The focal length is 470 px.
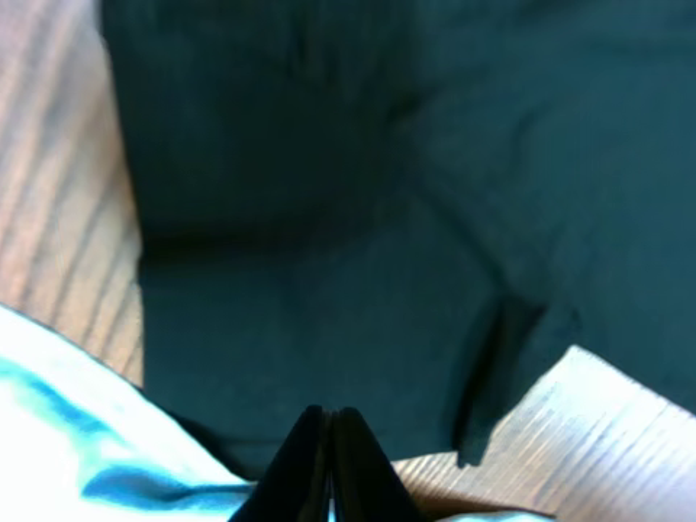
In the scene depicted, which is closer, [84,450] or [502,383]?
[84,450]

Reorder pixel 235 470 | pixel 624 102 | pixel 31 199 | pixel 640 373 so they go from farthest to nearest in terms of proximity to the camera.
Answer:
pixel 640 373, pixel 235 470, pixel 624 102, pixel 31 199

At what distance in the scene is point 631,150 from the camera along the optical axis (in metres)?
0.188

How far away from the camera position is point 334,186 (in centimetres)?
16.6

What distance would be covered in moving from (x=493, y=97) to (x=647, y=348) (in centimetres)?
15.0

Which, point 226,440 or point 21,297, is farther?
point 226,440

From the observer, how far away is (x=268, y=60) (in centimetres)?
14.5

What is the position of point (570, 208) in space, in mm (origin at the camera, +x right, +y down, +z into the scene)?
(89, -21, 191)

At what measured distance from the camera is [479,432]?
0.740ft

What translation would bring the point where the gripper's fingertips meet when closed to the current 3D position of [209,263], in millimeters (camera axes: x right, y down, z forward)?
(-45, -34, 71)

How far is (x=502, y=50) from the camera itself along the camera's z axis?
0.161 m

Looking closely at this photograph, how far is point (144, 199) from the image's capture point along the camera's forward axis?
0.499 feet

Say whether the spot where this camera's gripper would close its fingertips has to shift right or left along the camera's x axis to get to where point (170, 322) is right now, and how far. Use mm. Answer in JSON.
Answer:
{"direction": "left", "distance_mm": 61}

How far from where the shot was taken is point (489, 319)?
0.666 ft

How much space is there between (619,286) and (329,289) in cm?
13.2

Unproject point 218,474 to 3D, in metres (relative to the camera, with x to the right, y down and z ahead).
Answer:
(-0.056, 0.093, 0.202)

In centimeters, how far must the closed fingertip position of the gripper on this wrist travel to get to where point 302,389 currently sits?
10.3

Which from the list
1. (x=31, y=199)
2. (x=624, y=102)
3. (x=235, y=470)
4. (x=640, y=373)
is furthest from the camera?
(x=640, y=373)

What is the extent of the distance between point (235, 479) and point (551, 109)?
0.198 meters

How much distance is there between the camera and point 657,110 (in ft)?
0.606

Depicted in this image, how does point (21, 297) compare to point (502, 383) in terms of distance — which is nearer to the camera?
point (21, 297)

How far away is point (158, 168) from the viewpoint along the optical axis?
0.491ft

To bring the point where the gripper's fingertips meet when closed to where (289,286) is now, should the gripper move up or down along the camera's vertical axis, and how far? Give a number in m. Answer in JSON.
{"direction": "up", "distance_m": 0.025}

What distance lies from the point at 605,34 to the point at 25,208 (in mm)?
205

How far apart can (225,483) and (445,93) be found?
18.3 centimetres

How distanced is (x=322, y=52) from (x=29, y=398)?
16.2 centimetres

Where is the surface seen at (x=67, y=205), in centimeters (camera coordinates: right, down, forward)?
(-9.0, -1.8, 14.7)
